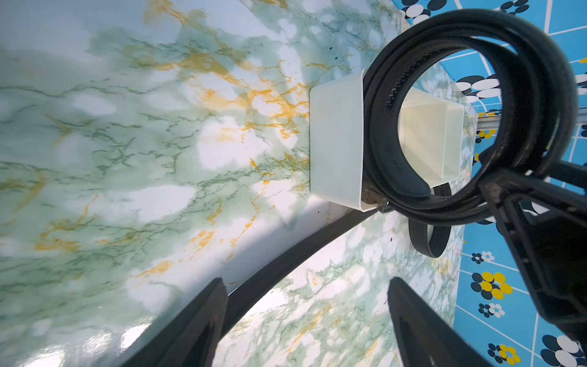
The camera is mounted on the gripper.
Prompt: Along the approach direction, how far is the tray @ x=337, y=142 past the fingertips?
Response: 0.127 m

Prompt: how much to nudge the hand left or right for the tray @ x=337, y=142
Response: right 0.033 m

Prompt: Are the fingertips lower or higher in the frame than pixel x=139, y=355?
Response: higher

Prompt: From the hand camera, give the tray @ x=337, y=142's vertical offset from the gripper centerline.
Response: up 0.023 m

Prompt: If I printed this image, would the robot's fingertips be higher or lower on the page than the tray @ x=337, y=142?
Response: lower

